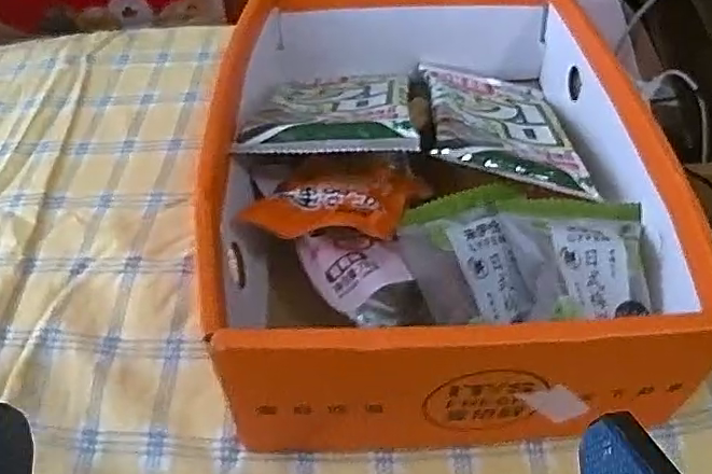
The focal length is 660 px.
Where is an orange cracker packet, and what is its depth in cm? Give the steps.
Location: (362, 195)
Edges: (267, 196), (421, 198)
Span in the image = √((421 - 267)² + (198 - 196)²) = 154 px
Real span ≈ 6.2 cm
Distance from the camera = focal length · real span / span in the image = 660 · 6.2 / 154 = 26.6 cm
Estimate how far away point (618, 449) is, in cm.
9.0
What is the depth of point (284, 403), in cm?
21.4
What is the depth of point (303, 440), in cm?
23.4
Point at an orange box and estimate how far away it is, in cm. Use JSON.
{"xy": [320, 385], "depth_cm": 20.4}
